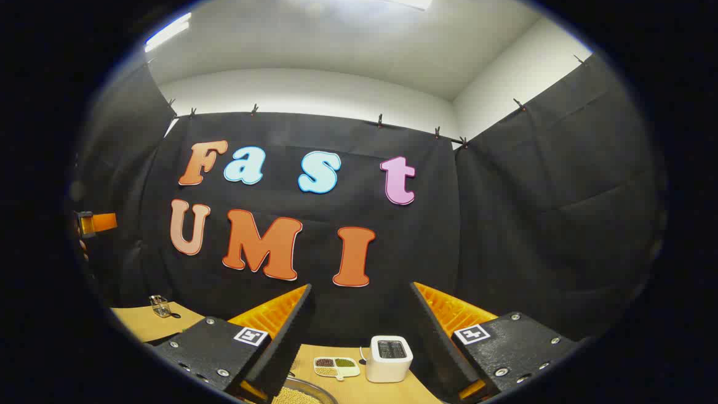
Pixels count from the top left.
What's nearer the camera in this picture, point column 435, row 195 or point column 323, row 290?
Answer:
Point column 323, row 290.
What's the range from the camera to point column 500, row 103 in m?
Answer:
~1.611 m.
How far is point column 238, row 271 from me, looking through this camera in m?
Answer:
~0.634 m.
How far are point column 500, row 103 and point column 334, row 298 from each other in m?
Answer:
~2.681 m.
What's the range from the camera to point column 207, row 203 in m?
Answer:
~0.636 m.
Would point column 334, row 298 be more than 0.4 m from the camera in this shot? (yes/no)
Answer:
Yes.
